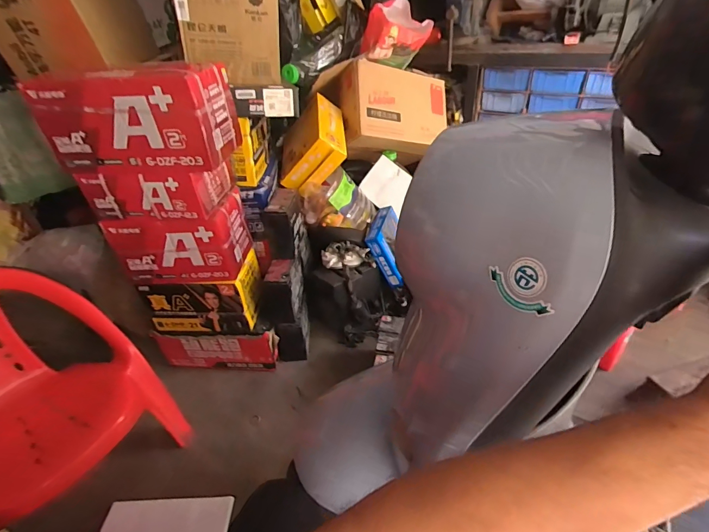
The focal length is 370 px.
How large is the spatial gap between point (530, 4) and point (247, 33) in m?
1.452

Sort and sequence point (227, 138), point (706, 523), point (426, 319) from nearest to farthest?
point (426, 319)
point (706, 523)
point (227, 138)

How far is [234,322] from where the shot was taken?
1.228 metres

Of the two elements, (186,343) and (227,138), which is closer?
(227,138)

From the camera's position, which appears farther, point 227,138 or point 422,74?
point 422,74

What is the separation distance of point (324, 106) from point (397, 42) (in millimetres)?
355

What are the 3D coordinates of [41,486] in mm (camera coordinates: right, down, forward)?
(-638, 450, 773)

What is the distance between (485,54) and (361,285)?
1315 mm

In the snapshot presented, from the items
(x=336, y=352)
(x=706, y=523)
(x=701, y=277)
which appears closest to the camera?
(x=701, y=277)

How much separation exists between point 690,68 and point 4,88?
6.385 feet

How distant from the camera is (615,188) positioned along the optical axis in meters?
0.256

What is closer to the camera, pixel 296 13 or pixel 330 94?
pixel 296 13

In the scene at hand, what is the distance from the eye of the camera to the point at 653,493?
0.203 meters

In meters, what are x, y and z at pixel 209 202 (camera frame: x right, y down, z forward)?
(-0.391, -0.171, 1.007)

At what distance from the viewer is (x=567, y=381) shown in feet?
0.938

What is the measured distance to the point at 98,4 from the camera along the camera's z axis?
3.552 feet

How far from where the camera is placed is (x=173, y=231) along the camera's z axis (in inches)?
40.44

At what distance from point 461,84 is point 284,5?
1.017 metres

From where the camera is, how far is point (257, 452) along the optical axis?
1250 millimetres

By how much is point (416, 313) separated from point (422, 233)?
0.098 meters

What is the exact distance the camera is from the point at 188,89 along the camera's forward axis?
2.755 ft

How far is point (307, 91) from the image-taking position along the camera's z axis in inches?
57.05

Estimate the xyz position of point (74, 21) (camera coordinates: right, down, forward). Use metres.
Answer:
(-0.784, -0.685, 1.046)
